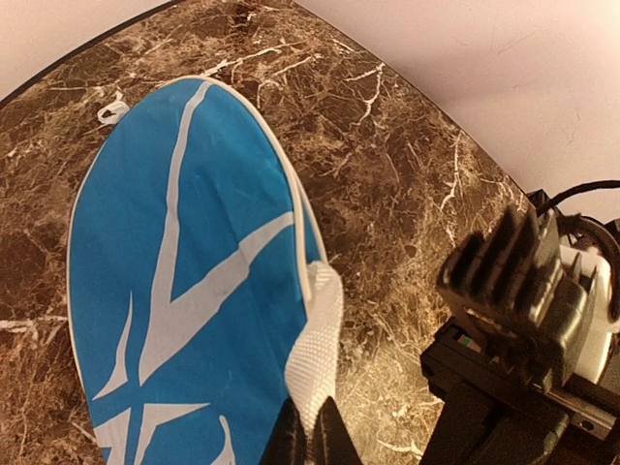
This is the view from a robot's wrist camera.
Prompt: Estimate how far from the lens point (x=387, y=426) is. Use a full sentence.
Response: The range from the camera to point (x=387, y=426) is 10.9 inches.

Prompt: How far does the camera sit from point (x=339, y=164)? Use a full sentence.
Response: Along the camera's viewing axis, point (x=339, y=164) is 14.6 inches out.

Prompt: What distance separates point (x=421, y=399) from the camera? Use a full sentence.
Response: In camera coordinates, point (x=421, y=399) has a depth of 11.8 inches.

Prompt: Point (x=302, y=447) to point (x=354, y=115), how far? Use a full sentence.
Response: Point (x=302, y=447) and point (x=354, y=115) are 16.1 inches apart.

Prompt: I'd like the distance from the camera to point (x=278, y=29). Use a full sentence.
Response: The image puts point (x=278, y=29) at a depth of 17.2 inches.

